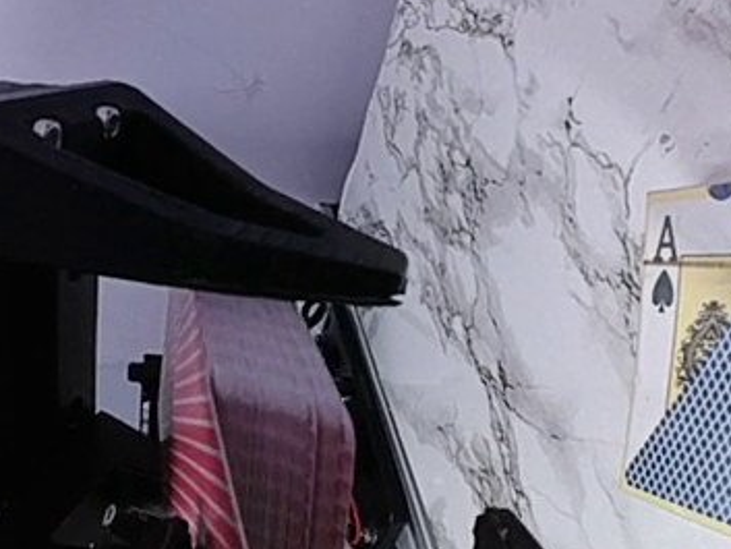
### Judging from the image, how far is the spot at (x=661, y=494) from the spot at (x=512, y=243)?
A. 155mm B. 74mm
A

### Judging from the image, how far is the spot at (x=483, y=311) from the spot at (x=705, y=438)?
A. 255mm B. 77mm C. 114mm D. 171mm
D

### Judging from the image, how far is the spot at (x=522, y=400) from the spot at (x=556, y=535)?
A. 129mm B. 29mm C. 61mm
C

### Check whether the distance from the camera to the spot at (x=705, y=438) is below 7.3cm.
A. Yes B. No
B

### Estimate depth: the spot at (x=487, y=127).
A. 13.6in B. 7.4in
A

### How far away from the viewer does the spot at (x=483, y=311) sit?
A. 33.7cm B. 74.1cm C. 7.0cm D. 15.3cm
A

